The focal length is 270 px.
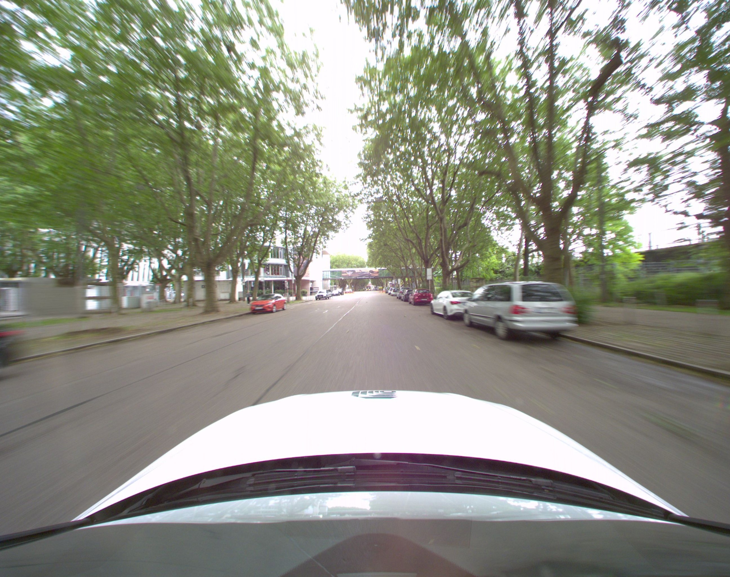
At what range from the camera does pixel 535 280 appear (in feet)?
28.3

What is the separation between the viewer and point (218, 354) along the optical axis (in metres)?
6.82

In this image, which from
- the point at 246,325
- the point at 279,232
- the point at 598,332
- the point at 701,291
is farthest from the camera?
the point at 279,232

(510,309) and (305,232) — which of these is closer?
(510,309)

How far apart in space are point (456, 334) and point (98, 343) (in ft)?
39.4

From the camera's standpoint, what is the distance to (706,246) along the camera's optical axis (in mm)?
14317

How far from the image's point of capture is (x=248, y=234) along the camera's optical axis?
33743 mm

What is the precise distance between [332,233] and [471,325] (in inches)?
1548

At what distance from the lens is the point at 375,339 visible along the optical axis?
8.22m

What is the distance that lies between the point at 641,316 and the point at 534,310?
6833 millimetres

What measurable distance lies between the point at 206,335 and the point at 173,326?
167 inches

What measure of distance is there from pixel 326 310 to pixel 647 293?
19442 mm

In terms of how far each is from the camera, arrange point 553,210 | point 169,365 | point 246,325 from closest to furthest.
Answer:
point 169,365 → point 553,210 → point 246,325

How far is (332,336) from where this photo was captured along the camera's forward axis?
29.0 ft

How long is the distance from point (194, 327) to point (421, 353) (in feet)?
38.7

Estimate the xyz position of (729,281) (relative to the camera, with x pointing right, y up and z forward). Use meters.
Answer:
(14.06, 0.19, 10.71)

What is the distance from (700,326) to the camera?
319 inches

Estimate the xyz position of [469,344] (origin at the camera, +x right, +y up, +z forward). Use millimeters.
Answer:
(2716, -1538, 7444)

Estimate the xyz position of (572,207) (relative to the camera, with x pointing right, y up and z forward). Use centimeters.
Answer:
(722, 281, 976)

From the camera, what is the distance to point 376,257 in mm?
53259

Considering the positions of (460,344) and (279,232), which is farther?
(279,232)

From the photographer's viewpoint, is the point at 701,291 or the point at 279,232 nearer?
the point at 701,291

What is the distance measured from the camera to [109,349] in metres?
8.29
